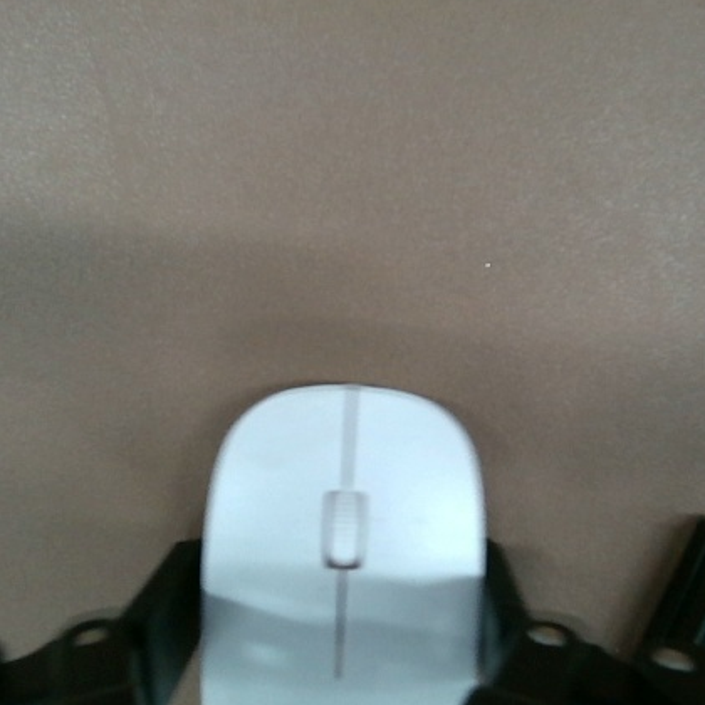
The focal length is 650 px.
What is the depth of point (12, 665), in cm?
10.8
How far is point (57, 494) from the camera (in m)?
0.145
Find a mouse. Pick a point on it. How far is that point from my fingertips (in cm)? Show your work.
Where the fingertips would meet: pixel (338, 614), depth ≈ 16.4 cm
Mouse: pixel (346, 524), depth ≈ 13.2 cm
Ahead = object depth - fingertip depth = 13.2 - 16.4 = -3.2 cm
Right of the fingertips ≈ 0.4 cm
Down from the fingertips ≈ -3.0 cm
Straight-line distance = √(ahead² + right² + down²) = √((-3.2)² + 0.4² + (-3.0)²) = 4.4 cm
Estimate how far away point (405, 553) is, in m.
0.133
